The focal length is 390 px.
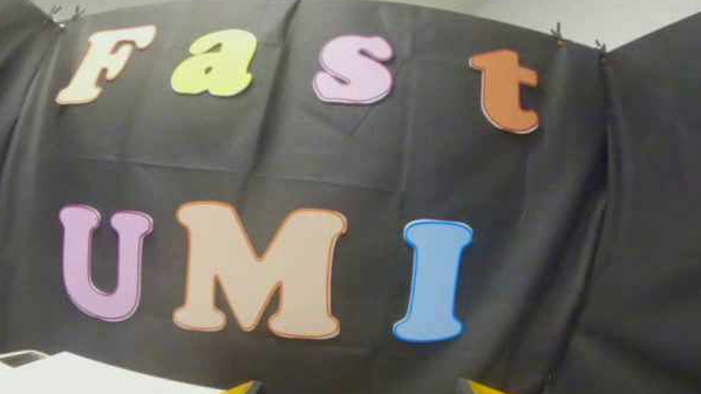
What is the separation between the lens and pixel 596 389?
630 millimetres

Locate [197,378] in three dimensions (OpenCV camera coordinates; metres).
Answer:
(-0.356, 0.461, 0.720)

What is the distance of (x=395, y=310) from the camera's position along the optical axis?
79.1 cm

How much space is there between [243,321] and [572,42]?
4.104 feet

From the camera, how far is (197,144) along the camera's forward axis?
830 mm

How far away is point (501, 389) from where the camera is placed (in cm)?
77.3

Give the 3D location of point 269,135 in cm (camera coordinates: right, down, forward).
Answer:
(-18.9, -16.4, 85.9)

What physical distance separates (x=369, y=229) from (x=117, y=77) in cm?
83.9

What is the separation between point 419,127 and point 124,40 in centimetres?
91.3

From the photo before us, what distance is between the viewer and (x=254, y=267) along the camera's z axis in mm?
783

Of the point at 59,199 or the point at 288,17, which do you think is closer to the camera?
the point at 59,199

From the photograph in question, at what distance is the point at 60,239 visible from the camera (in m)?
0.743

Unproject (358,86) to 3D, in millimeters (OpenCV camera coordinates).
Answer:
(17, -311, 899)

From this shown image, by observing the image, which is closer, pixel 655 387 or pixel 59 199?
pixel 655 387

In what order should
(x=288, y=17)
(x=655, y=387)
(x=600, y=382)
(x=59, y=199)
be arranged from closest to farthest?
(x=655, y=387) → (x=600, y=382) → (x=59, y=199) → (x=288, y=17)

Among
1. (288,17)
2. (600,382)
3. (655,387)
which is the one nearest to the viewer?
(655,387)

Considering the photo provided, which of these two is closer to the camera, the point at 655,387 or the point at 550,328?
the point at 655,387

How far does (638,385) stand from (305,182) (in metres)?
0.910

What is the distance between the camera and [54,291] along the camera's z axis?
2.334 feet

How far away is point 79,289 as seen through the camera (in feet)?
2.370

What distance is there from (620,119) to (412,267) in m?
0.719

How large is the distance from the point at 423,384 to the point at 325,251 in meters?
0.418

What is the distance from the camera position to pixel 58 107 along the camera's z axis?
833 mm
